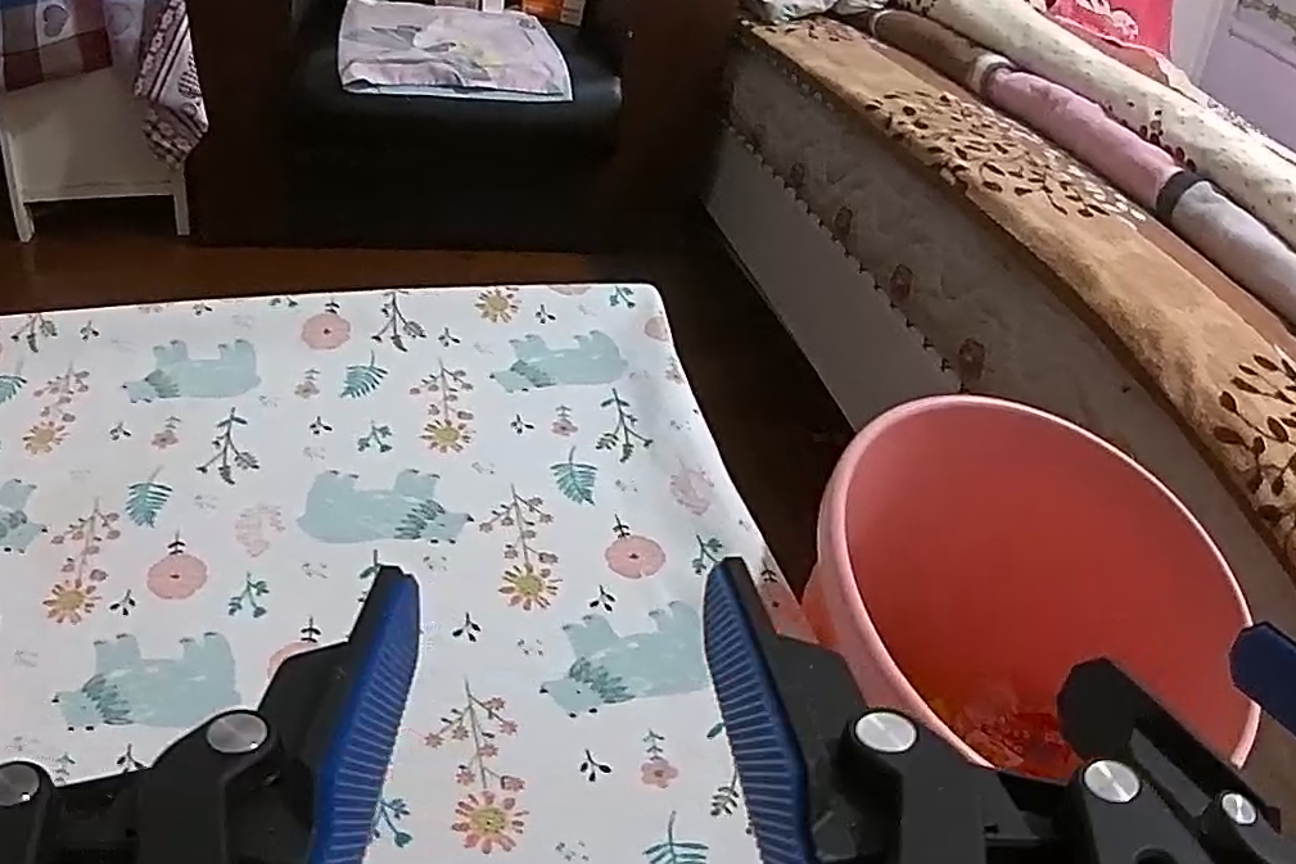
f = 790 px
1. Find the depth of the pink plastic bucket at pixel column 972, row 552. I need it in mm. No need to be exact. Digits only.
367
